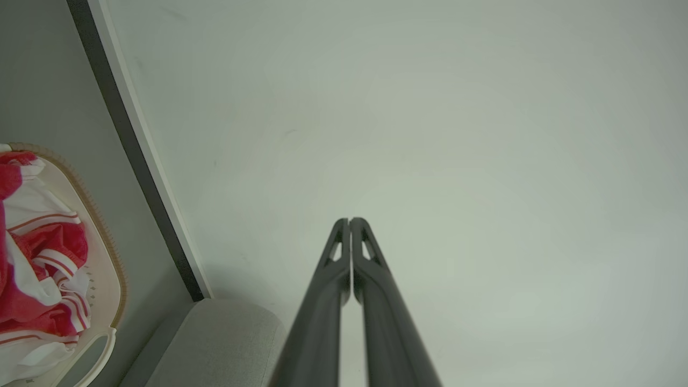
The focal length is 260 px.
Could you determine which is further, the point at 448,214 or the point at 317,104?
the point at 448,214

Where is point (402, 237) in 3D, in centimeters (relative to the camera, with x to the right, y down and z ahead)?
(15.2, 8.8, 69.0)

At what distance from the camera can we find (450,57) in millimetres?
472

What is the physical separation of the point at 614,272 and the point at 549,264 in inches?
7.91

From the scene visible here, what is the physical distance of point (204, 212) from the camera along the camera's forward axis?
66.2 cm

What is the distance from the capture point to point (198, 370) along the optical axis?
53.2 cm

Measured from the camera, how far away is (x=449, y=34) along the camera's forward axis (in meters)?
0.453

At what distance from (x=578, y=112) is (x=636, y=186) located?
26.0 centimetres

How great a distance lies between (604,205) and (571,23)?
423 millimetres

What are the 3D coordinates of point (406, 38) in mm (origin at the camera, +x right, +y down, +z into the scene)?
(108, -292, 459)

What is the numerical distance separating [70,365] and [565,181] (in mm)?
952

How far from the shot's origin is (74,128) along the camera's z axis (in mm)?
460

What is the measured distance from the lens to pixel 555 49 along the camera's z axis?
0.454 meters

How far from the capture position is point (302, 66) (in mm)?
485

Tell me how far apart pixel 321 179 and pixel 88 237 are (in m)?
0.413

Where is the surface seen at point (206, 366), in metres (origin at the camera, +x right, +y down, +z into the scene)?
(-0.291, 0.342, 0.538)

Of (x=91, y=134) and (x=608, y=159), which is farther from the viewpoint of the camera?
(x=608, y=159)

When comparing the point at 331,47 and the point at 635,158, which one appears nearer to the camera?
the point at 331,47

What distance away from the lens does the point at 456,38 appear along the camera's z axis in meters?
0.456

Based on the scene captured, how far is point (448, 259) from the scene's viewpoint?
2.372 ft

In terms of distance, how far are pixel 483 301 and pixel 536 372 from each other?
526 mm

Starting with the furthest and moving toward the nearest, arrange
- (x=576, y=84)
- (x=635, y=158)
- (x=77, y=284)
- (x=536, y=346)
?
(x=536, y=346)
(x=635, y=158)
(x=576, y=84)
(x=77, y=284)

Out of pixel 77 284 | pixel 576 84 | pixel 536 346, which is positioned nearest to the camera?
pixel 77 284
